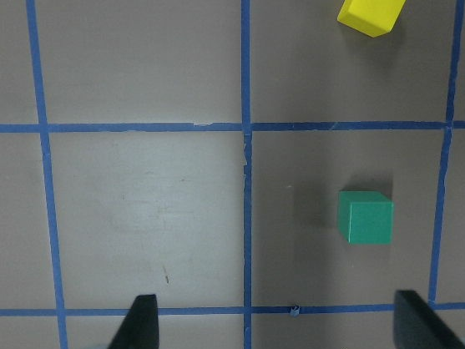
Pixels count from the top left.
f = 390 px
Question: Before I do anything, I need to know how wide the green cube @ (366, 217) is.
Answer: 0.065 m

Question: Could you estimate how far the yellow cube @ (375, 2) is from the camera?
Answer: 0.387 m

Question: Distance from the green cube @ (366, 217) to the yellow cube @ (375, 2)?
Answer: 0.225 m

